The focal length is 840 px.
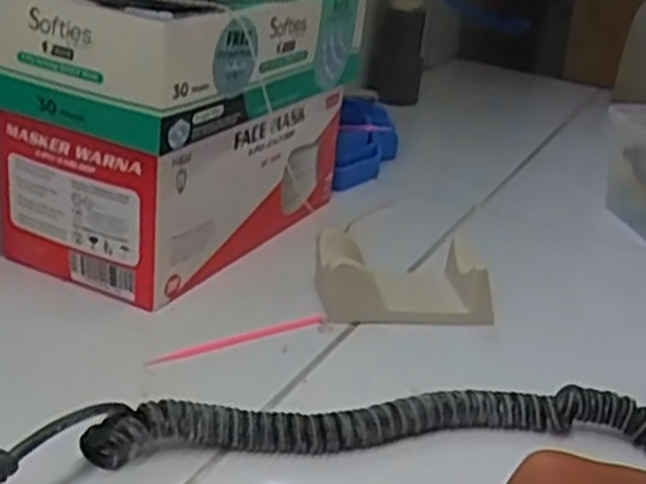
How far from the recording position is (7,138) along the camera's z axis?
16.78 inches

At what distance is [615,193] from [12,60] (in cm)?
40.5

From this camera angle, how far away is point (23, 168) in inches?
16.75

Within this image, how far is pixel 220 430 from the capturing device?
0.327m

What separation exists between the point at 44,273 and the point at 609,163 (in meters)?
0.384

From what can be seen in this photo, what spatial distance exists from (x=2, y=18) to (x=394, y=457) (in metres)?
0.262

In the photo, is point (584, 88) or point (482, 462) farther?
point (584, 88)

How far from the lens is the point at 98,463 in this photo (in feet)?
1.043

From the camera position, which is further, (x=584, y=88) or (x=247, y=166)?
(x=584, y=88)

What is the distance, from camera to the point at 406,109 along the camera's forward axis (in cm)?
83.4

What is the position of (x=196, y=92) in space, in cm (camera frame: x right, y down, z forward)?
(-5.8, -6.9, 38.6)

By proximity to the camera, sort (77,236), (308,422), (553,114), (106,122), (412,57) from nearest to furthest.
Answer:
(308,422), (106,122), (77,236), (412,57), (553,114)

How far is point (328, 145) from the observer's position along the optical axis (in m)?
0.555

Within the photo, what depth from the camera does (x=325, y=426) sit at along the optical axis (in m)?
0.335

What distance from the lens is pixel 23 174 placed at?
427 mm

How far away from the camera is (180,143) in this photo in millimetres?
386

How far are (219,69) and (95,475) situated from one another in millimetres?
189

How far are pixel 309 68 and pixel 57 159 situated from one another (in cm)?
14.8

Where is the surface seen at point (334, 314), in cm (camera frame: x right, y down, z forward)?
(0.6, 3.7, 42.9)

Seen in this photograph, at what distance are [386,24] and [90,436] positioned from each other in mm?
602

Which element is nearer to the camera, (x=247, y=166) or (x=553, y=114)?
(x=247, y=166)

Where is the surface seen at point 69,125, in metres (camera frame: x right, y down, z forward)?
(-0.118, -0.054, 0.395)

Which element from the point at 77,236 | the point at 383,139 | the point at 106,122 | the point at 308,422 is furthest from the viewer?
the point at 383,139
